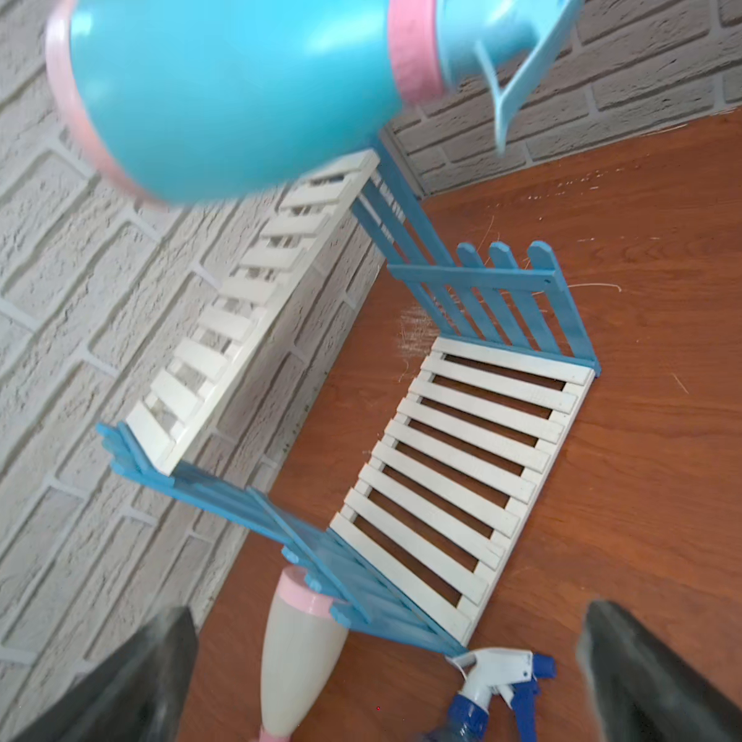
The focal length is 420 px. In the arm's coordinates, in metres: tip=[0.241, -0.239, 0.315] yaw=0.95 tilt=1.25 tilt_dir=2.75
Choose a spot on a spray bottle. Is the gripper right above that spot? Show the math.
Spray bottle: at (507, 673)
Going straight down, the gripper lands at: (645, 713)
Offset right in the image ≈ -0.089 m
Offset up in the image ≈ 0.026 m
Image right, in the arm's axes = (cos(yaw), sin(yaw)) = (cos(0.95), sin(0.95)) = (0.582, 0.813)
Image up, in the arm's axes = (-sin(yaw), cos(yaw)) = (-0.813, 0.582)
Move = offset right × image right + offset up × image up = -0.089 × (0.582, 0.813) + 0.026 × (-0.813, 0.582) = (-0.073, -0.057) m
New position = tip + move = (0.241, -0.239) + (-0.073, -0.057) = (0.168, -0.296) m
Length of the move = √((-0.073)² + (-0.057)²) = 0.093 m
Lined up (within 0.02 m)? 0.093 ≥ 0.02, so no
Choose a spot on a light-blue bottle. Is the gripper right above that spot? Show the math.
Light-blue bottle: at (214, 96)
Going straight down, the gripper lands at: (645, 713)
Offset right in the image ≈ -0.035 m
Offset up in the image ≈ 0.175 m
Image right, in the arm's axes = (cos(yaw), sin(yaw)) = (cos(0.95), sin(0.95)) = (0.582, 0.813)
Image up, in the arm's axes = (-sin(yaw), cos(yaw)) = (-0.813, 0.582)
Move = offset right × image right + offset up × image up = -0.035 × (0.582, 0.813) + 0.175 × (-0.813, 0.582) = (-0.163, 0.073) m
New position = tip + move = (0.241, -0.239) + (-0.163, 0.073) = (0.078, -0.166) m
Length of the move = √((-0.163)² + 0.073²) = 0.179 m
Lined up (within 0.02 m)? 0.179 ≥ 0.02, so no
